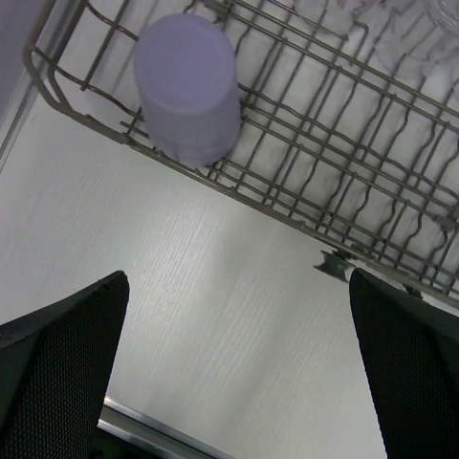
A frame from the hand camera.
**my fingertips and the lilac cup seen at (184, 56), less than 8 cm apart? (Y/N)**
N

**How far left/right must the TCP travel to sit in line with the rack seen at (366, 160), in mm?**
For the rack seen at (366, 160): 125 mm to the right.

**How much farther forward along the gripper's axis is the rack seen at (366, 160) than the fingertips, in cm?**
I'd say 20.3 cm.

